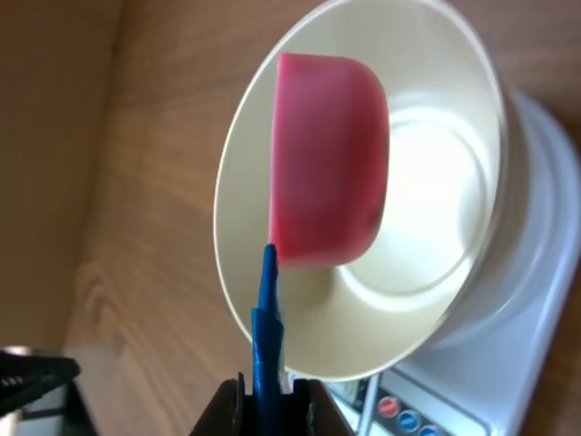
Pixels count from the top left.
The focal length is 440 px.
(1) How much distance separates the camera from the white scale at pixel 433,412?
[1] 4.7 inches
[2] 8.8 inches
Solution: 2
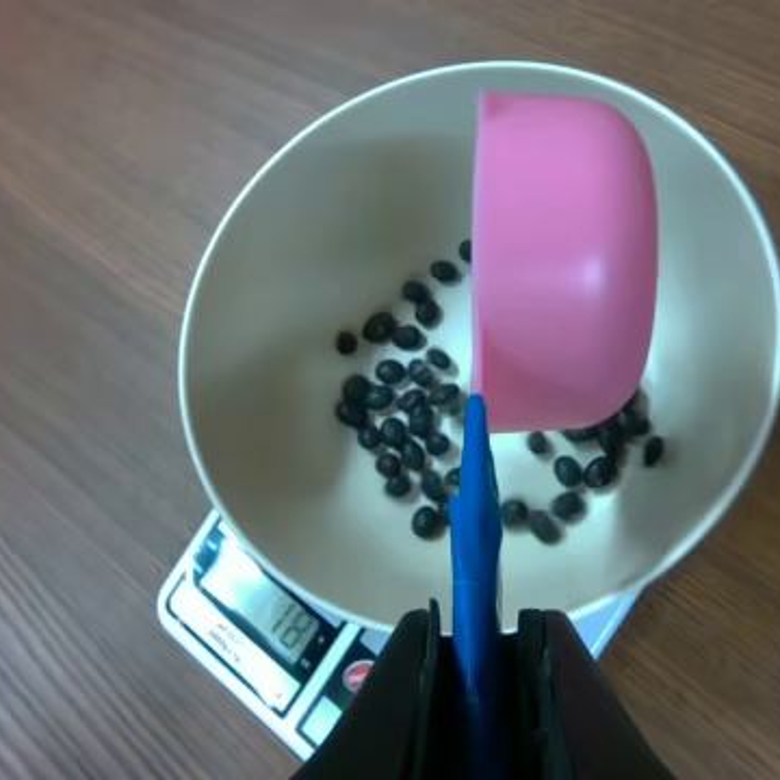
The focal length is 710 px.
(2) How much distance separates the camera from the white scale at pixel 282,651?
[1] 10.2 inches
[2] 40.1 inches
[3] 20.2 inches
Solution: 1
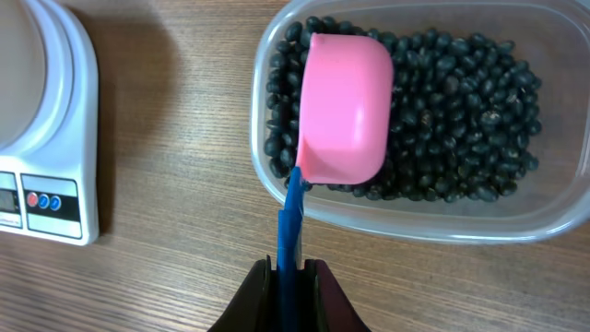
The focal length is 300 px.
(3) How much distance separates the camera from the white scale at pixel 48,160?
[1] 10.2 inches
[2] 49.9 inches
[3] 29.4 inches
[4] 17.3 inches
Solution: 1
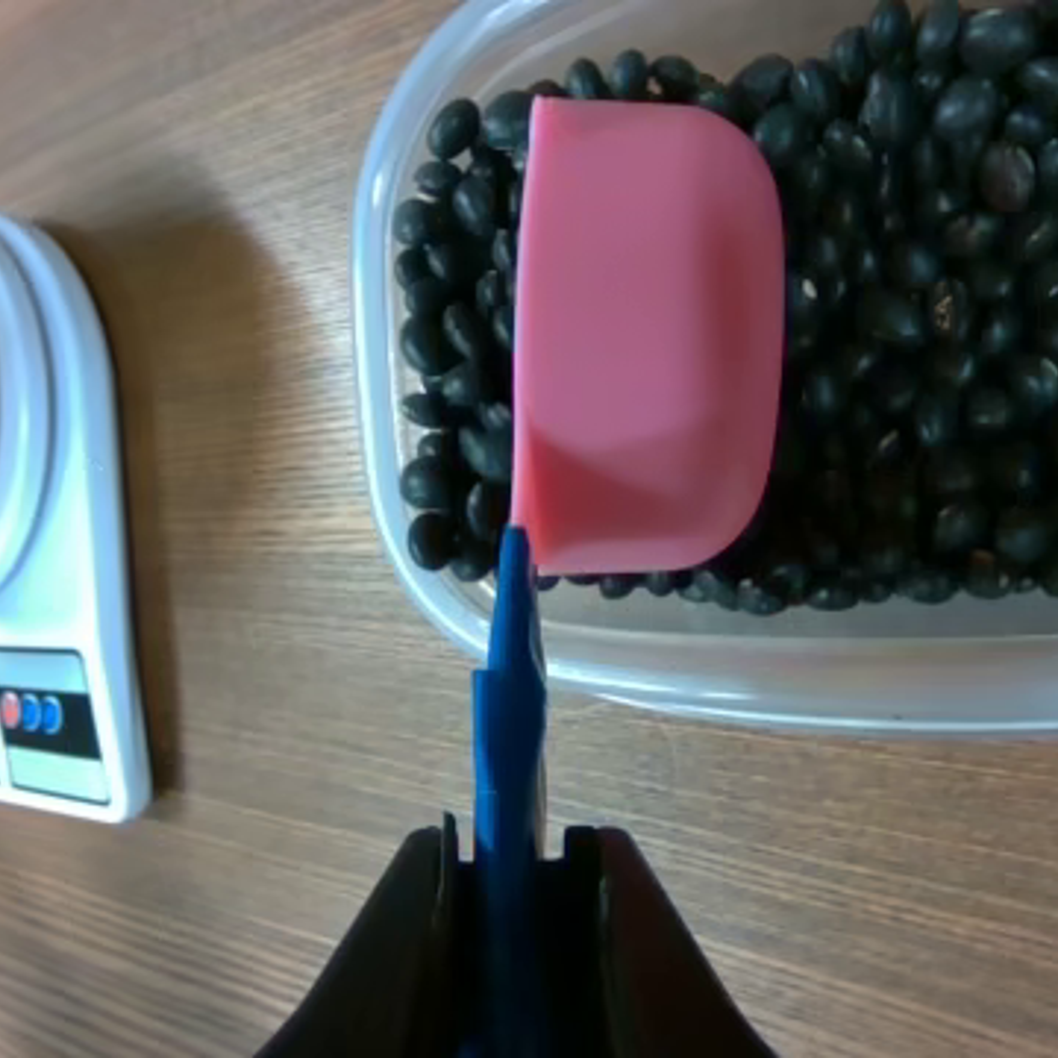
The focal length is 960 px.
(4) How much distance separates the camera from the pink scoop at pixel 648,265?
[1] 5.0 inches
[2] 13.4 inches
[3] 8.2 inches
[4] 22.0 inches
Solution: 1
